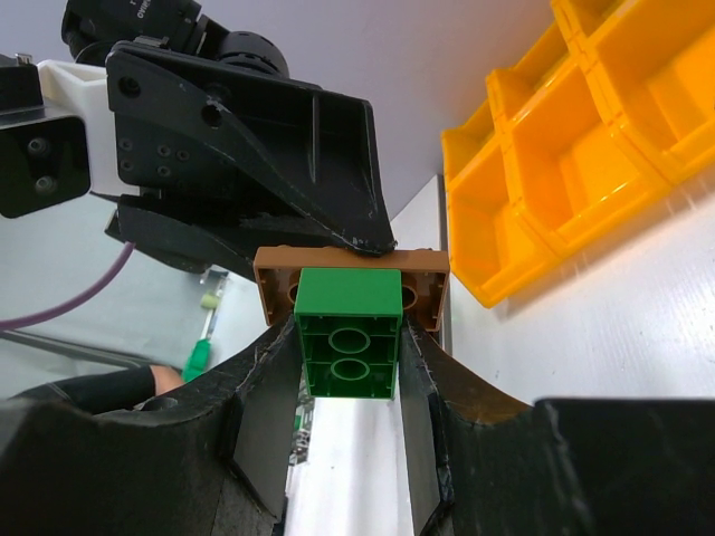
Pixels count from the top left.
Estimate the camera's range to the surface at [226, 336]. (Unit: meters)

2.534 meters

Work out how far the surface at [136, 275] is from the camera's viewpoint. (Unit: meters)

2.634 meters

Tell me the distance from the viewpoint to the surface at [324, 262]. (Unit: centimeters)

14.2 centimeters

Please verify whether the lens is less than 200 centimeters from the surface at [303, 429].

yes

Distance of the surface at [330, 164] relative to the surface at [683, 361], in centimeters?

33.5 centimeters

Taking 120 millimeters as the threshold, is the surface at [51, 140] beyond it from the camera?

yes

